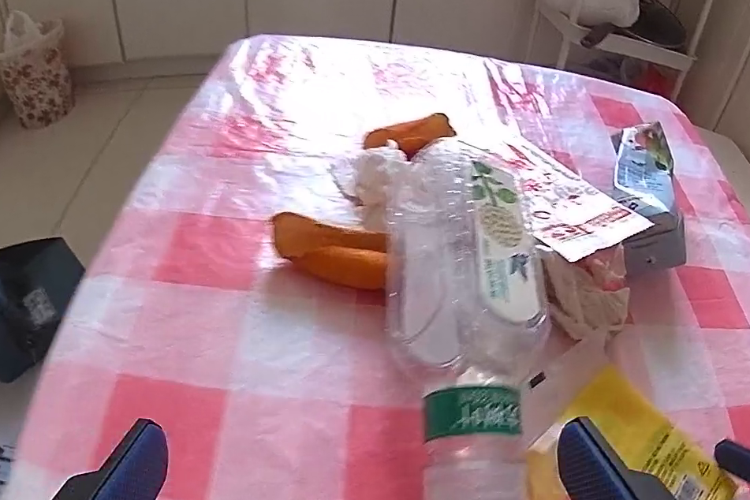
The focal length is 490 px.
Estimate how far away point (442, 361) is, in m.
0.184
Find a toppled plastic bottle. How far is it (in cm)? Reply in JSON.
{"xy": [466, 313], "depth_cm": 18.0}
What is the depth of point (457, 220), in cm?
19.9
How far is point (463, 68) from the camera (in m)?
0.432
